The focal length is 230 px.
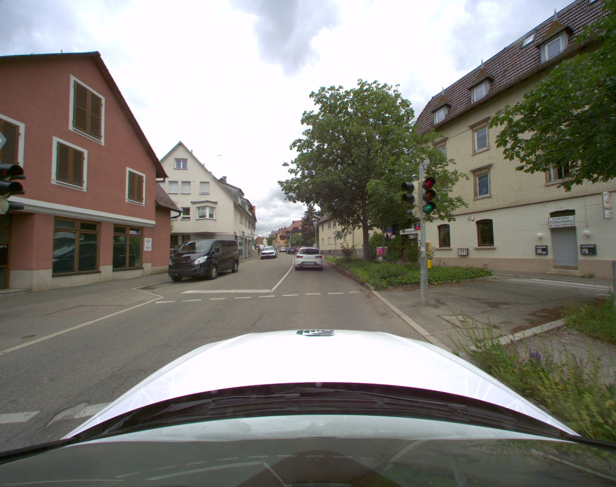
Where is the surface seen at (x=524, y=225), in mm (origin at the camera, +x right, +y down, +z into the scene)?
(13081, -1007, 14208)

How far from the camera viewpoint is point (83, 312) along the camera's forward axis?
17.5ft

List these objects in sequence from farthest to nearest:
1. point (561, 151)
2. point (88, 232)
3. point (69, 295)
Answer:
point (88, 232), point (69, 295), point (561, 151)

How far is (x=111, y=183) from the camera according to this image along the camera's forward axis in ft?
34.4

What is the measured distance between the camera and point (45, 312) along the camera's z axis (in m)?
5.42

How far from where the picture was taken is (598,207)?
1156cm

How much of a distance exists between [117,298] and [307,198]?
370 inches

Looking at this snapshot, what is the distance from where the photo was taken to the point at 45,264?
8145 millimetres

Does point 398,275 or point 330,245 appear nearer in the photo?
point 398,275

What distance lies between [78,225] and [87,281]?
7.57ft

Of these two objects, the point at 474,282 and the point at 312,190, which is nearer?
the point at 474,282

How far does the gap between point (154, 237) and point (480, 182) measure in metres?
21.9

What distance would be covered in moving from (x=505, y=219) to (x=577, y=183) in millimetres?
11352

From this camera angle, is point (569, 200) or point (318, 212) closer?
point (569, 200)

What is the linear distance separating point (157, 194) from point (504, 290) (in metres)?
17.5

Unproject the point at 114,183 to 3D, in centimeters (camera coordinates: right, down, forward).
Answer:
(-910, -265, 1060)

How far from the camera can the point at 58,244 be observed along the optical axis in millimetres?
8750

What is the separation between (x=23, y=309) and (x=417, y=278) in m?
10.9

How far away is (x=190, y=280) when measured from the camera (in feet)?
35.5

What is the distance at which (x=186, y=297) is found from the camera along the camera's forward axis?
6.85 m

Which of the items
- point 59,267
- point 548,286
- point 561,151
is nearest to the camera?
point 561,151

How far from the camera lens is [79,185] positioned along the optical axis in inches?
357

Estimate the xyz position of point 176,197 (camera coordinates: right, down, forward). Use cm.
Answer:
(-1443, -464, 2447)
